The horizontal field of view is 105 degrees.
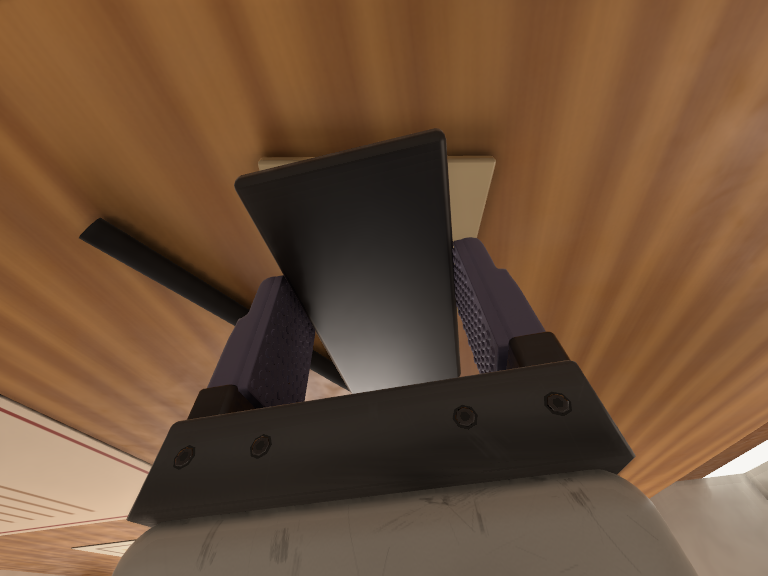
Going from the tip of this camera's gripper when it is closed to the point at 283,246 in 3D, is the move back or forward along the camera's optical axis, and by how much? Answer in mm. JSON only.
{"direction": "back", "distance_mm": 21}

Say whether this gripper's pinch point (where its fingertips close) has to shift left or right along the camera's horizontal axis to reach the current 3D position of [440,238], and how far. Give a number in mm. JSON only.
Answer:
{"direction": "right", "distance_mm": 25}

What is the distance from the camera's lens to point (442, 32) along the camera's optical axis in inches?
5.16

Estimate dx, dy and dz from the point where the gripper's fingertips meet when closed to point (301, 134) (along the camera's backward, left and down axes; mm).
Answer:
(-24, 40, -82)

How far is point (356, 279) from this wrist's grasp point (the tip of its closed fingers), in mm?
13

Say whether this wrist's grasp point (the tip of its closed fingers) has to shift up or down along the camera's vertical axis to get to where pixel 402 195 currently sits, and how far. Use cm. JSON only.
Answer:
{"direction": "up", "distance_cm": 3.3}

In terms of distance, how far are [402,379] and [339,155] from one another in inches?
5.10

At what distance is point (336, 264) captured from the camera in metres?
0.117

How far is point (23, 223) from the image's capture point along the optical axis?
17.8 cm

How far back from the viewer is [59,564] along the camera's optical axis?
889mm

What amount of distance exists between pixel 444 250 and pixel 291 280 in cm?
6.3

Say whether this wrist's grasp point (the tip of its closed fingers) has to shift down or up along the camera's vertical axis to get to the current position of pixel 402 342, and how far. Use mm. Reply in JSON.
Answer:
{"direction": "down", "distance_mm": 27}

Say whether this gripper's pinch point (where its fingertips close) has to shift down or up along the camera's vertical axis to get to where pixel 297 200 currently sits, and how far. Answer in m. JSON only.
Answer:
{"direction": "up", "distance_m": 0.031}

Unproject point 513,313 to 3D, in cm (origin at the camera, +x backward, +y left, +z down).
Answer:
(-8.2, -3.6, 0.7)

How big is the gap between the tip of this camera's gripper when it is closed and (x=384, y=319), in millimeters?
16

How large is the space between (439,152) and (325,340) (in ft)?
0.328

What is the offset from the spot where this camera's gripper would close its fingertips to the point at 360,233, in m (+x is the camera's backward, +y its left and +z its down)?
(0.023, 0.005, -0.021)

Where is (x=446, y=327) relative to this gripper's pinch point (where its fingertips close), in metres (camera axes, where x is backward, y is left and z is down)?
(-0.015, -0.034, 0.018)

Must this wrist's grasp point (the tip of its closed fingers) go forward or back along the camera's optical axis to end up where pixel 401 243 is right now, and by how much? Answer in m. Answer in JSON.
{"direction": "back", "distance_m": 0.019}

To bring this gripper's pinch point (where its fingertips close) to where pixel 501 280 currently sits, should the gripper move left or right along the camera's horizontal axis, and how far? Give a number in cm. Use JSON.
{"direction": "right", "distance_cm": 4.1}
